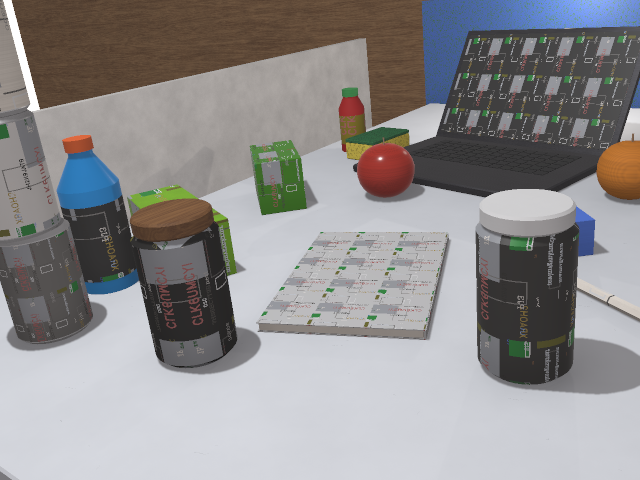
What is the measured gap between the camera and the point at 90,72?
16.364 feet

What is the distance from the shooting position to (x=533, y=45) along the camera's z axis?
1.114 meters

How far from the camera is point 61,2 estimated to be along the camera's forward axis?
4.869 meters

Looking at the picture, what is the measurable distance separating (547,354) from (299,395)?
7.49 inches

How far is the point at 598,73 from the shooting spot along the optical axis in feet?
3.348

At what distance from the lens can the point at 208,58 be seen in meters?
4.374

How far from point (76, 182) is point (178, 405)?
29.8 cm

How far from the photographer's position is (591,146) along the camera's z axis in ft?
3.292

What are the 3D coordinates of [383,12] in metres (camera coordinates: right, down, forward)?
(0.359, -1.285, 3.644)

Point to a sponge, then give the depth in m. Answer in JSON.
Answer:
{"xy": [374, 137], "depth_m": 1.153}

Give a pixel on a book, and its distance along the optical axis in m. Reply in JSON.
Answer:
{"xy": [361, 286], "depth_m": 0.655}

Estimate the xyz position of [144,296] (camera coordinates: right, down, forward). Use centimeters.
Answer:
(-14.9, 4.8, 54.8)

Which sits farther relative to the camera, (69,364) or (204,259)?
(69,364)

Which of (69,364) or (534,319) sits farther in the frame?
(69,364)

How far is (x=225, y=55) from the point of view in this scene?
4.295m

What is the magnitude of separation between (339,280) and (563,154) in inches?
20.78

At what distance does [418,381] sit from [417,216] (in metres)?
0.381

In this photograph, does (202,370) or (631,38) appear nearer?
(202,370)

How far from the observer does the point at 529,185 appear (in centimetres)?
89.3
